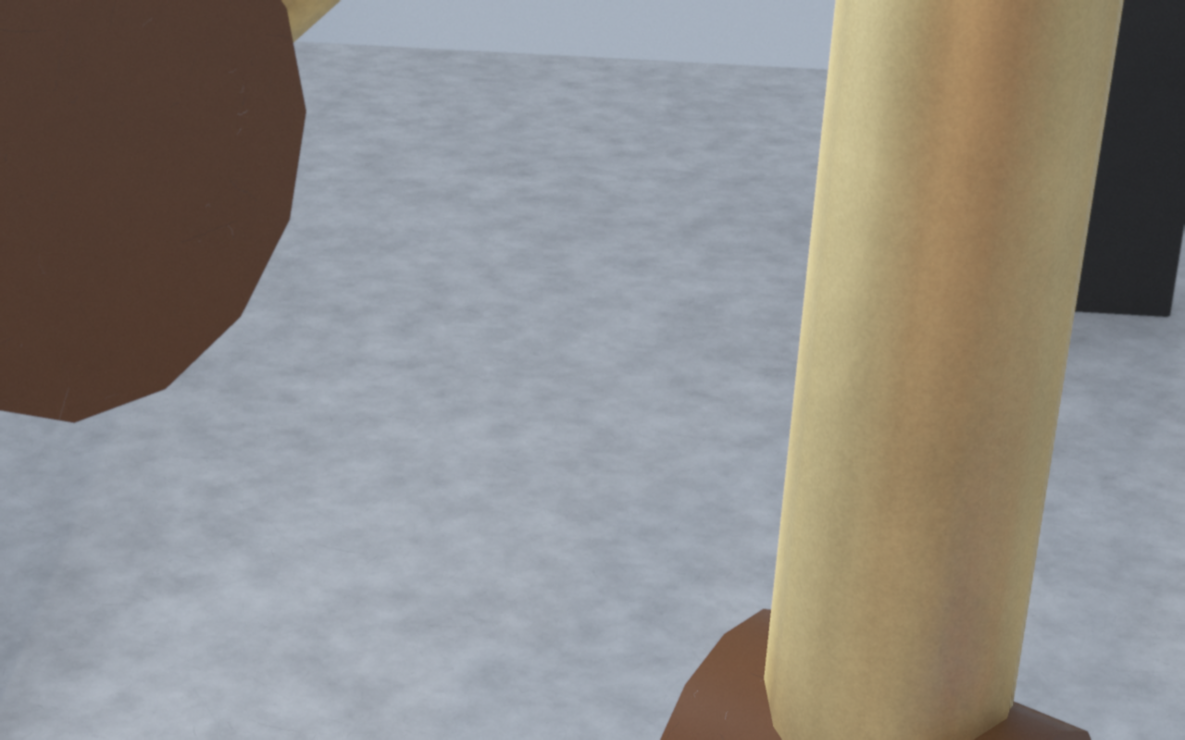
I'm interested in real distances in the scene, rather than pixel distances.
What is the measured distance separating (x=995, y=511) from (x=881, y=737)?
45 millimetres

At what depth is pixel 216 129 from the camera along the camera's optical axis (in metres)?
0.235

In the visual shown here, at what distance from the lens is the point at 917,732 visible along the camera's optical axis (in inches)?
14.06

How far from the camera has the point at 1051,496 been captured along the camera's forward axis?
2798 millimetres

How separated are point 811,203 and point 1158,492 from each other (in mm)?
1228

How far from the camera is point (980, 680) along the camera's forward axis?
0.357 metres

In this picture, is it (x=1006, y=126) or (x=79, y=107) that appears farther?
(x=1006, y=126)

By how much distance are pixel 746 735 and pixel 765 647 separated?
0.062 feet

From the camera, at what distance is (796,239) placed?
3.706 meters

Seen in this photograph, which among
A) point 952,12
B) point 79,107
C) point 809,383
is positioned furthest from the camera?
point 809,383

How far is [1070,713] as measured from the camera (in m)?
2.304

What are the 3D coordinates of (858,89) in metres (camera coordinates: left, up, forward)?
(-0.042, 0.044, 0.327)

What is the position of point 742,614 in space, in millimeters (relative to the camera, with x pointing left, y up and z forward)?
(-178, -292, 2478)

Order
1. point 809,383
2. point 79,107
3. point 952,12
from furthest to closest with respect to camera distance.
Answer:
point 809,383
point 952,12
point 79,107

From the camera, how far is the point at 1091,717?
229.8cm

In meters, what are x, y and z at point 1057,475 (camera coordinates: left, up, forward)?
(-0.639, -0.146, 2.857)

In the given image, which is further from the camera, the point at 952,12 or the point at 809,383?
the point at 809,383

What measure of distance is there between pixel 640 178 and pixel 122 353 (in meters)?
3.776

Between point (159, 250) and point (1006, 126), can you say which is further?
point (1006, 126)

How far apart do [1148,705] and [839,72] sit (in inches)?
83.40

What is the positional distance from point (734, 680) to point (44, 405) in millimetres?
186

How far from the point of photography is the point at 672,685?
91.60 inches

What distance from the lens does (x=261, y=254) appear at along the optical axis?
0.247 metres
